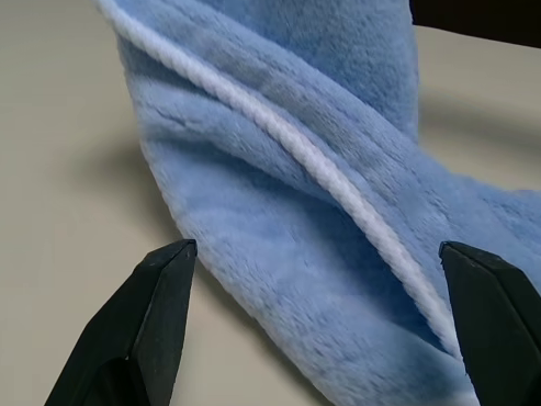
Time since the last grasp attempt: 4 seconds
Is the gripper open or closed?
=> The gripper is open.
If you measured from the camera, how much farther would the spot at (23, 403) be than the spot at (108, 334) (millimetres)? A rough figure will do.
=> 63 millimetres
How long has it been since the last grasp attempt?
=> It has been 4 seconds since the last grasp attempt.
Guess how far the spot at (353, 352) is from the lens. I need it in millimetres. A rough figure will do.
=> 142 millimetres
Which is at less depth: the spot at (424, 378) or the spot at (4, 272)?
=> the spot at (424, 378)
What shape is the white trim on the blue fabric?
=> Long, thin and cord-like
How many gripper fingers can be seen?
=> Two
